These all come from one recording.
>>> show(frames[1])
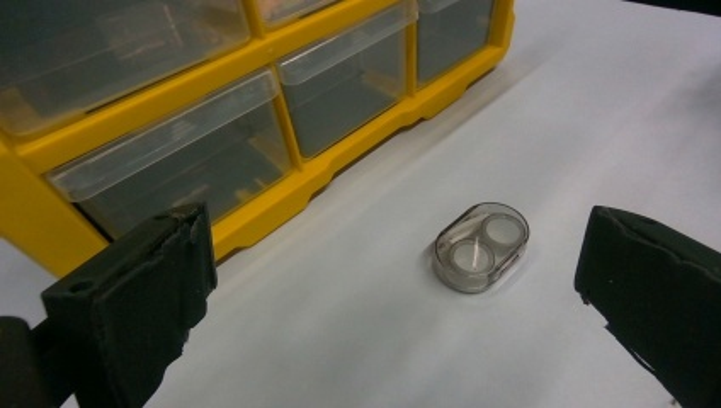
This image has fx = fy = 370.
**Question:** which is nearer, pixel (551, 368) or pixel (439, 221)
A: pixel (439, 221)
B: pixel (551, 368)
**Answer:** B

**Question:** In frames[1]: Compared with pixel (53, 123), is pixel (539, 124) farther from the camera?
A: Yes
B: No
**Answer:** A

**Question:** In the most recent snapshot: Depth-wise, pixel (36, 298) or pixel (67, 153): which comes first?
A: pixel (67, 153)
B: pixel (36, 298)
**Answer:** A

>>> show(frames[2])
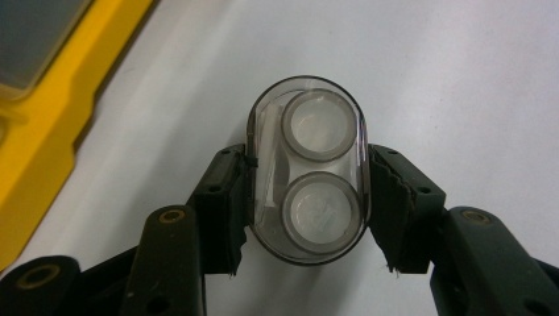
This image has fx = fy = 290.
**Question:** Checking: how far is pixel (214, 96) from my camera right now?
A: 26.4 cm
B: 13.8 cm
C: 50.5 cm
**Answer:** B

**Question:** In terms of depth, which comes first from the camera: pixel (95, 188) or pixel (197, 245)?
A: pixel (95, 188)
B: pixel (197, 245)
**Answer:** B

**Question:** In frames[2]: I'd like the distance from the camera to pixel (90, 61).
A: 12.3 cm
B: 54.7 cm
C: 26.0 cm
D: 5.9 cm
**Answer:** A

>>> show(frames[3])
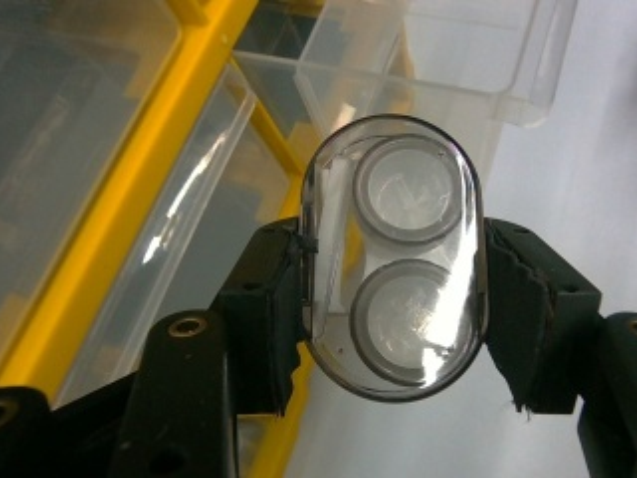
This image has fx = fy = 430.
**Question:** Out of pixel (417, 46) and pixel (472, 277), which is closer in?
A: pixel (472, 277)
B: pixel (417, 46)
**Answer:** A

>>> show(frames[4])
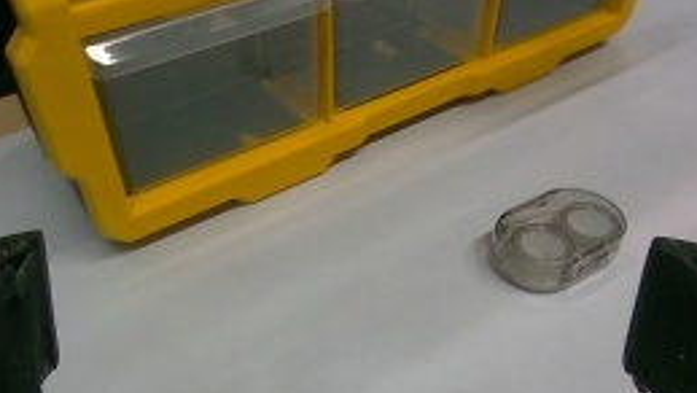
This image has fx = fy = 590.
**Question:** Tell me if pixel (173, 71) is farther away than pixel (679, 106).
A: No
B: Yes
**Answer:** A

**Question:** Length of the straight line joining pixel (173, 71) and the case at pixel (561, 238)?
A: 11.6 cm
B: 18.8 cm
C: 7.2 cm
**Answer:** B

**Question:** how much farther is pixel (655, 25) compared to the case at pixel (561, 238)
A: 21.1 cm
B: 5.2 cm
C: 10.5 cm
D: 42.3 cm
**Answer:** A

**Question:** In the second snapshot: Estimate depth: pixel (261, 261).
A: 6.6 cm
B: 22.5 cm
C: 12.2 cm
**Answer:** C

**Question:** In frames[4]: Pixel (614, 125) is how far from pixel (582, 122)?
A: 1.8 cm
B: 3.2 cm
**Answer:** A

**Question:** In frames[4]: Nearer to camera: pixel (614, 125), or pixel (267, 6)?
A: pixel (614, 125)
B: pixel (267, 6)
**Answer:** B

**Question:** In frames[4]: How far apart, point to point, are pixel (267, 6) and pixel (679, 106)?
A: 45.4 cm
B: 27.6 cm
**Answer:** B

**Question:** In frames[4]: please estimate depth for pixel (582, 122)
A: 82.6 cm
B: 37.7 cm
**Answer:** B

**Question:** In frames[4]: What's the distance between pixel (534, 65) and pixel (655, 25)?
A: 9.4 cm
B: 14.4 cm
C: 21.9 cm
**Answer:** B

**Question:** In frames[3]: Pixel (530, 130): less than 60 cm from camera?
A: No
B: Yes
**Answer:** B

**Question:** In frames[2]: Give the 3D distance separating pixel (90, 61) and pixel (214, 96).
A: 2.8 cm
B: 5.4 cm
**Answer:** B

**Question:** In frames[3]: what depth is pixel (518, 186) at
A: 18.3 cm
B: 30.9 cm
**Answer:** B

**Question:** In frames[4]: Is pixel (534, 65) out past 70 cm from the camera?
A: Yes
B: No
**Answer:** B

